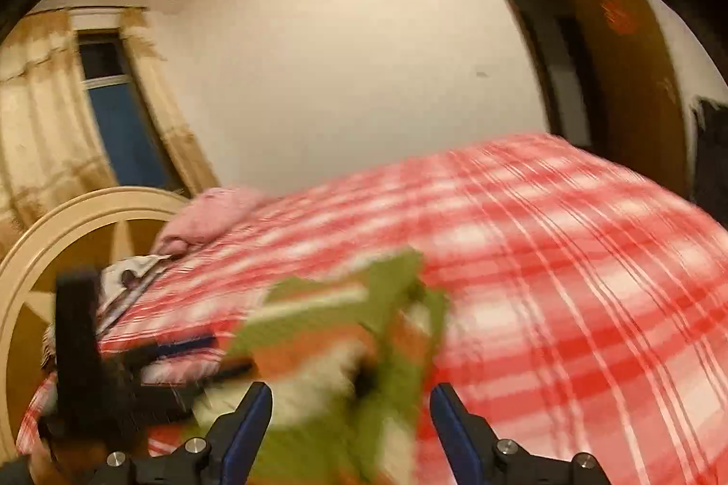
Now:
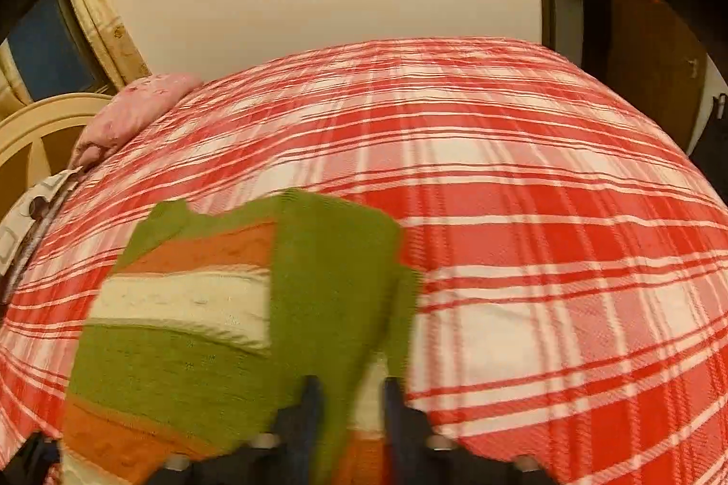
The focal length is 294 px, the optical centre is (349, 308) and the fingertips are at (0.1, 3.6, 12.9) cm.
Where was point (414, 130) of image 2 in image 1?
[441, 229]
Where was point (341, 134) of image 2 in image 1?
[395, 236]
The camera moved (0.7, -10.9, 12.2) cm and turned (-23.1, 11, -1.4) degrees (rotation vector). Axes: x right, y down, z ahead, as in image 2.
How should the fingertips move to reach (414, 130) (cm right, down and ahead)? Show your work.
Same point in image 1: (441, 229)
Lens distortion: too large to triangulate
Estimated depth ≈ 23.4 cm
Right of the camera ≈ 6.1 cm
Down from the camera ≈ -16.7 cm
From the fingertips = (right, down, depth) - fingertips = (6.1, -16.7, 23.4) - (0.1, 3.6, 12.9) = (6.0, -20.3, 10.5) cm
Is that point where the fingertips would close? no
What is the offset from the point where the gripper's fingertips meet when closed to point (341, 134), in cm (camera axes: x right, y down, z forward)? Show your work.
Same point in image 1: (395, 236)
Lens distortion: too large to triangulate
Estimated depth ≈ 25.5 cm
Right of the camera ≈ -0.8 cm
Down from the camera ≈ -17.3 cm
From the fingertips = (right, down, depth) - fingertips = (-0.8, -17.3, 25.5) - (0.1, 3.6, 12.9) = (-0.9, -20.9, 12.6) cm
Is that point where the fingertips would close? no
